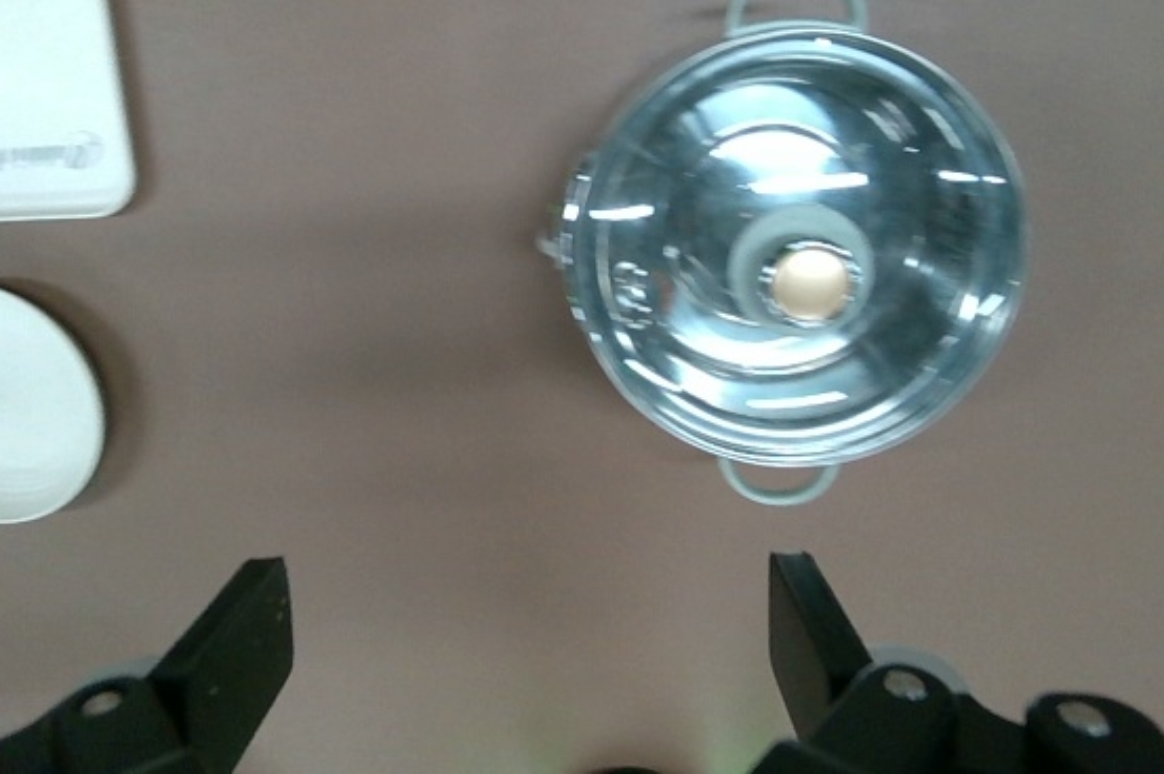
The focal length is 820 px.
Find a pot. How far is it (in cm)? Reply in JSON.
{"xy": [800, 280], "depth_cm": 39.0}
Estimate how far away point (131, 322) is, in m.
0.623
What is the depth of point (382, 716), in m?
0.680
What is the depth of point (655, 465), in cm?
61.1
